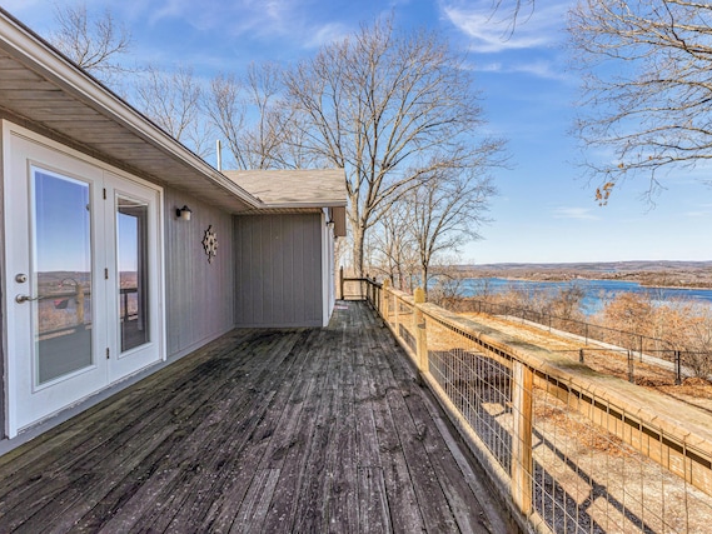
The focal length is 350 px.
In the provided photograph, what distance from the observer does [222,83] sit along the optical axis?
15.7 metres

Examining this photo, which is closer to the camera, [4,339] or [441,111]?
[4,339]

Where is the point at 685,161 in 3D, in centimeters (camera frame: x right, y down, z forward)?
(632, -202, 678)

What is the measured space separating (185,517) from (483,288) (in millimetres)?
19769

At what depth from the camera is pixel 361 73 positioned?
1456 centimetres

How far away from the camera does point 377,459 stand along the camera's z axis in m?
2.11

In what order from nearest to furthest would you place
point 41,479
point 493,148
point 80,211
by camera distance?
point 41,479
point 80,211
point 493,148

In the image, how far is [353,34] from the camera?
13697 mm

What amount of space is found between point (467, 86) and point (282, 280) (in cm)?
1224

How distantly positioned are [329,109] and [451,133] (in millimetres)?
5449

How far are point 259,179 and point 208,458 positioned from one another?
640 centimetres

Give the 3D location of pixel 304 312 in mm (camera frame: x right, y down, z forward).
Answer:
(-977, 858, 6572)

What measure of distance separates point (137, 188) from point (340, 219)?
256 inches

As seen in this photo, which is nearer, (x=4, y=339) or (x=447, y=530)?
(x=447, y=530)

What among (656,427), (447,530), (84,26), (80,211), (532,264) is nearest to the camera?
(656,427)

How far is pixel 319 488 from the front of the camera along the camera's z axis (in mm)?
1862

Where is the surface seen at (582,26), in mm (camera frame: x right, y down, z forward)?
(3877, -4113, 6009)

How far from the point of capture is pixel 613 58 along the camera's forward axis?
6.22 metres

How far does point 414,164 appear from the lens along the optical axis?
610 inches

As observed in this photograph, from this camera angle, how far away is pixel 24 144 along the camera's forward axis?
7.97ft

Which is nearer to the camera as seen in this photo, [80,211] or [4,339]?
[4,339]

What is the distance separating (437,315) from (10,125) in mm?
3337

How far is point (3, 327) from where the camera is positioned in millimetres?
2245
